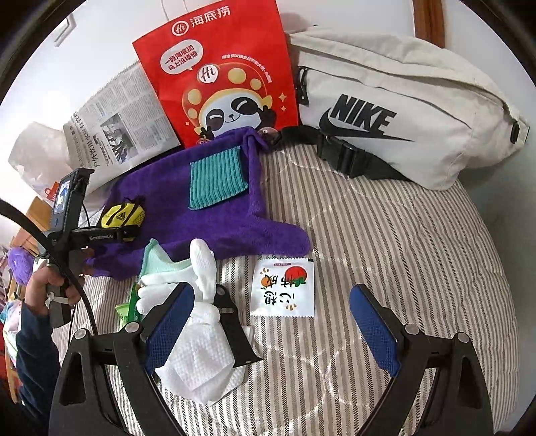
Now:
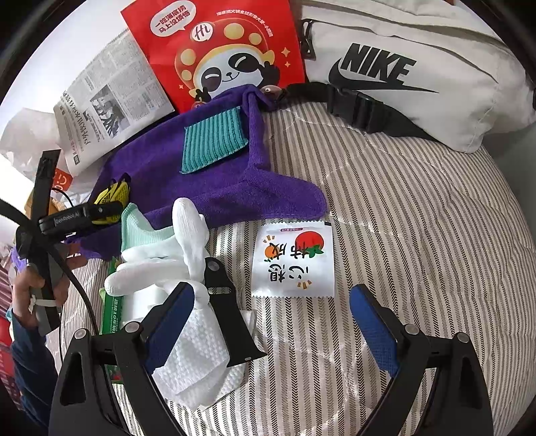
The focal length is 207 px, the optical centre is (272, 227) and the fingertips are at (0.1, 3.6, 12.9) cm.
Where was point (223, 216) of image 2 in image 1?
[227, 251]
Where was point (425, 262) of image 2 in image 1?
[389, 290]
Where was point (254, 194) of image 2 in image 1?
[253, 235]
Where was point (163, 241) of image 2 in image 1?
[180, 271]
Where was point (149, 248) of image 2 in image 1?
[167, 275]
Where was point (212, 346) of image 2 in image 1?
[221, 352]
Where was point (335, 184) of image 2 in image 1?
[318, 227]
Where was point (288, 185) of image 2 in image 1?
[280, 229]
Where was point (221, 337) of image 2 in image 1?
[228, 346]
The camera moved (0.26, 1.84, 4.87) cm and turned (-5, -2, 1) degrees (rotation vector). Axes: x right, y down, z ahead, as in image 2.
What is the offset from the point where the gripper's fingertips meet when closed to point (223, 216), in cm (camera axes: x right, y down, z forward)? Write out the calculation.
Same point in image 1: (227, 251)
Lens distortion: too large to triangulate
Depth by eye ≈ 18.5 cm
Right of the camera = (x − centre x) × depth / focal length = (223 − 272) × 18.5 / 207 = -4.4 cm
Down from the camera = (y − centre y) × depth / focal length = (216 − 227) × 18.5 / 207 = -1.0 cm
Offset = (right, down, depth) − fingertips = (-4.4, -1.0, 18.5) − (0.1, 3.6, 12.9) = (-4.5, -4.6, 5.6) cm
Would the fingertips close on that exact spot? no
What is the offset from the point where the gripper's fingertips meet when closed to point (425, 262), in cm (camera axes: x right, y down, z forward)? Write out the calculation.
Same point in image 1: (389, 290)
Lens distortion: too large to triangulate
Depth by eye ≈ 13.3 cm
Right of the camera ≈ 12.6 cm
Down from the camera ≈ 2.8 cm
Offset = (right, down, depth) − fingertips = (12.6, 2.8, 13.3) − (0.1, 3.6, 12.9) = (12.5, -0.8, 0.4) cm
Would the fingertips close on that exact spot? no
